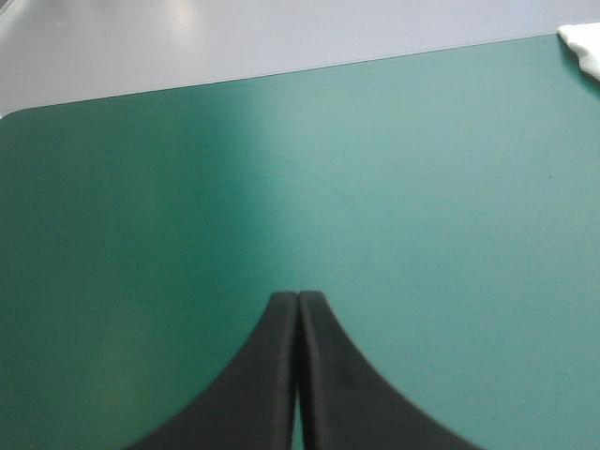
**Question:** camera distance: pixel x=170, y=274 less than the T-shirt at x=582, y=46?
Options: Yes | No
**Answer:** Yes

